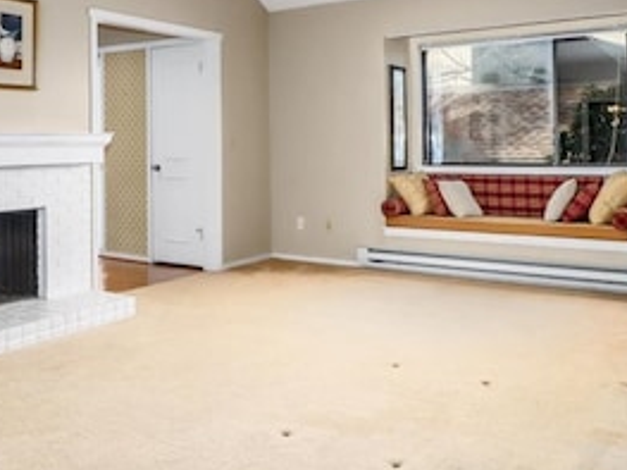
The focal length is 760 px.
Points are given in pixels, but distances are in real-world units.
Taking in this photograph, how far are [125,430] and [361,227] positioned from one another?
4.23 m

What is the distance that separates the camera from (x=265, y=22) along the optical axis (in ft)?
23.9

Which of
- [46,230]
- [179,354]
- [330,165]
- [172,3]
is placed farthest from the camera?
[330,165]

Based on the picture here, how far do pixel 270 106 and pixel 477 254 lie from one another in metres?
2.43

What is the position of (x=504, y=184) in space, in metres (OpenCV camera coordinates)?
(1.63, -0.46, 6.80)

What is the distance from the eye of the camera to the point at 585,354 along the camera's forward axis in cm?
429

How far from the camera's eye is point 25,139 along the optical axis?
4.60 m

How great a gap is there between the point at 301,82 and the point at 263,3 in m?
0.86

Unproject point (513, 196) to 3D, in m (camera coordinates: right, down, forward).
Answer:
(1.69, -0.36, 6.76)

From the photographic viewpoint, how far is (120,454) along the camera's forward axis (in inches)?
112

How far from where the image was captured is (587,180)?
6.36m

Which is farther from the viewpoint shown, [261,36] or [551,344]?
[261,36]

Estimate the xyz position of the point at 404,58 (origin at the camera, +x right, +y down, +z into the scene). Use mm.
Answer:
(833, -1671, 7105)

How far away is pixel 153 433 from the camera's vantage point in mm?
3074

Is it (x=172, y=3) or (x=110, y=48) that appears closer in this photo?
(x=172, y=3)

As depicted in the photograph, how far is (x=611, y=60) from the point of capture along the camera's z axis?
20.9 ft

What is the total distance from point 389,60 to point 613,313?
2.94 metres

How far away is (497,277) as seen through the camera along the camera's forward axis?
252 inches

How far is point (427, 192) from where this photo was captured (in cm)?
689

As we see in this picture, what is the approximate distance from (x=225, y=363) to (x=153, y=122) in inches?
147

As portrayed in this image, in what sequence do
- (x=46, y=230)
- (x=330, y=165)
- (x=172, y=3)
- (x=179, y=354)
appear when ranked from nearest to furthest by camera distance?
1. (x=179, y=354)
2. (x=46, y=230)
3. (x=172, y=3)
4. (x=330, y=165)

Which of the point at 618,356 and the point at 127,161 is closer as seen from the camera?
the point at 618,356

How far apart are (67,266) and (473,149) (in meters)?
3.83
